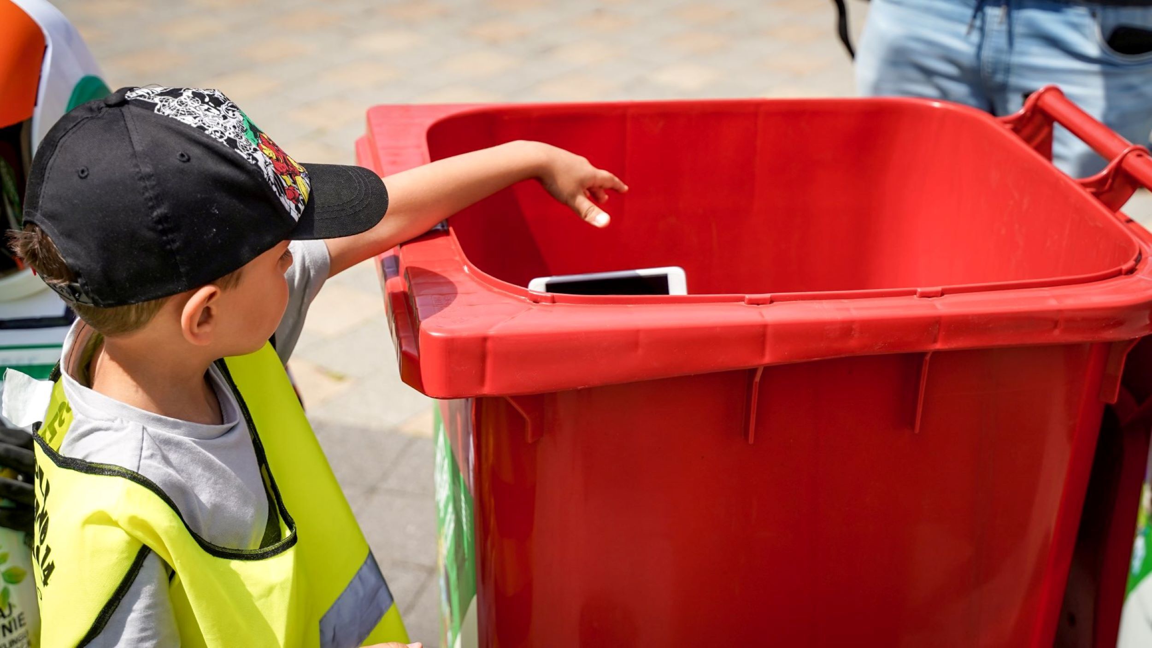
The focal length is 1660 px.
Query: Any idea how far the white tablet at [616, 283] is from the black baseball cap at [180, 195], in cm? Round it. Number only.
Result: 50
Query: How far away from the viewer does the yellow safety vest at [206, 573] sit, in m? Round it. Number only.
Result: 1.05
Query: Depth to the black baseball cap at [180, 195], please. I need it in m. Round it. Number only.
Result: 1.03
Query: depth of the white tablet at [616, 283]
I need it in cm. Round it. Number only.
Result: 144
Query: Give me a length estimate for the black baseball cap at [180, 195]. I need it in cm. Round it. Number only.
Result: 22
